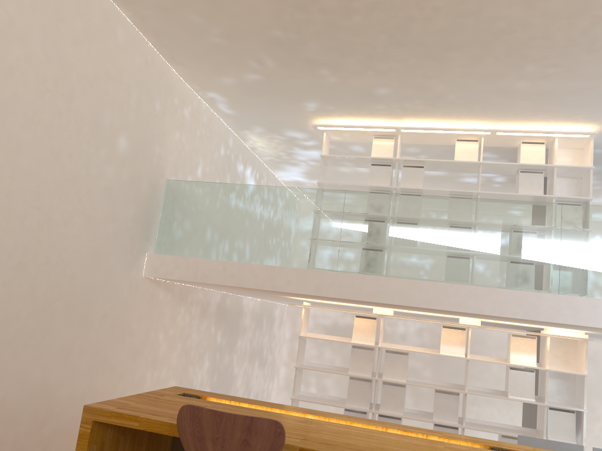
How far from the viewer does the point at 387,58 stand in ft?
14.8

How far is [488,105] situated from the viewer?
5.14 metres

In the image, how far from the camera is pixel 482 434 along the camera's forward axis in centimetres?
882

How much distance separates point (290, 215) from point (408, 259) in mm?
1151

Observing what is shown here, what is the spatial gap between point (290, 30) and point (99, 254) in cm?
244

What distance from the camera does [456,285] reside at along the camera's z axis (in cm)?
428

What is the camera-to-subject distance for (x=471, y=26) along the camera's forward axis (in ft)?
13.0

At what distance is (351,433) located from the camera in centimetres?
209

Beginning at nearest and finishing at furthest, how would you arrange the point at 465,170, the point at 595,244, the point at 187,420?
the point at 187,420, the point at 595,244, the point at 465,170

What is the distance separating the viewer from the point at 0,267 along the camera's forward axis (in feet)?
10.9

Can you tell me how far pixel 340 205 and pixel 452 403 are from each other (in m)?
2.38

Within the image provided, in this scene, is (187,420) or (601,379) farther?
(601,379)

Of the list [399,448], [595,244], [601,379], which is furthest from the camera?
[601,379]

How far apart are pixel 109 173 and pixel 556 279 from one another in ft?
12.3

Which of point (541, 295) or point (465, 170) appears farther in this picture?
point (465, 170)

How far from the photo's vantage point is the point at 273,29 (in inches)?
171

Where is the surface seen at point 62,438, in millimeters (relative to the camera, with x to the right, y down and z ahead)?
(-1843, 1648, 4020)

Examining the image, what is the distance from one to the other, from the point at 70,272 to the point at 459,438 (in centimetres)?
303

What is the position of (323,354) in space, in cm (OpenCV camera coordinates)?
(42, 241, 970)

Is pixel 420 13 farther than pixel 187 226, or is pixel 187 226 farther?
pixel 187 226

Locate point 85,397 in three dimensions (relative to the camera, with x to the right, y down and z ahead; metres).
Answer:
(-1.76, 1.41, 4.26)

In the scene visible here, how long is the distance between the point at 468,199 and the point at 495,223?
0.30 meters

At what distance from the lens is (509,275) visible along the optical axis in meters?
4.30
